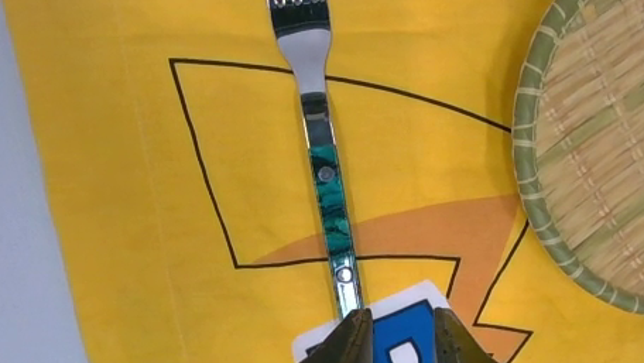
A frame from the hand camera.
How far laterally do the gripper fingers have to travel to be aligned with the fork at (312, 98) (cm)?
3.7 cm to the left

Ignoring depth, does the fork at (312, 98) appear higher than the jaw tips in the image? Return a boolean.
true

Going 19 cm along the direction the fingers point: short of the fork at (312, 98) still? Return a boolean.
false

